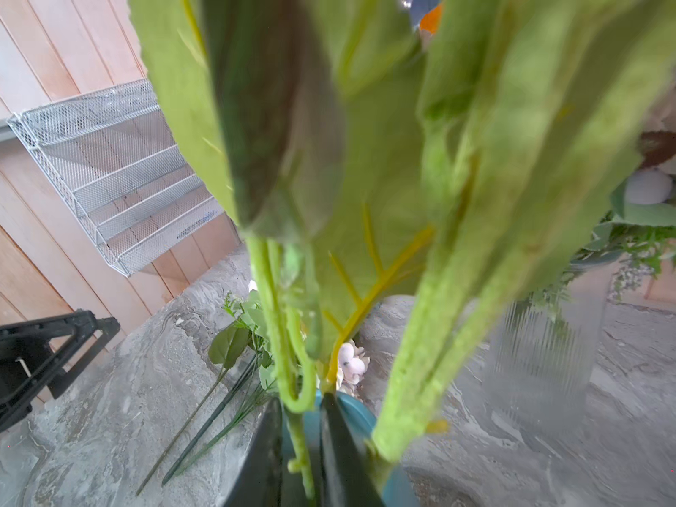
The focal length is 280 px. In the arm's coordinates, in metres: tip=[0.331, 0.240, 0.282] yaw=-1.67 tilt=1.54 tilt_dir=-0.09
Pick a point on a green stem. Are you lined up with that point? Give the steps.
Green stem: at (301, 438)
Going straight down, the gripper lands at: (295, 410)
Gap right in the picture ≈ 0.003 m
Gap up in the picture ≈ -0.011 m
Picture right, in the arm's axes = (cos(yaw), sin(yaw)) = (cos(-1.67), sin(-1.67)) = (-0.099, -0.995)
Picture up, in the arm's axes = (-sin(yaw), cos(yaw)) = (0.995, -0.099)
Move = gap right × picture right + gap up × picture up = 0.003 × (-0.099, -0.995) + (-0.011) × (0.995, -0.099) = (-0.011, -0.002) m
Goal = tip + move = (0.331, 0.240) + (-0.011, -0.002) = (0.320, 0.238) m
Length of the move = √((-0.011)² + (-0.002)²) = 0.011 m
Lined up (within 0.02 m)? 0.011 < 0.02, so yes
